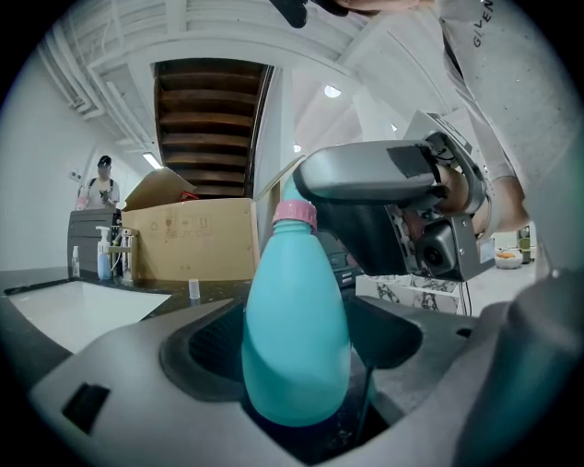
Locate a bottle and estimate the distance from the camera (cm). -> 295,312, 5 cm
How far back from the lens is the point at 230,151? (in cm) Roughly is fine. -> 165
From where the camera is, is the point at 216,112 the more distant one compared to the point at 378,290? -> Yes.
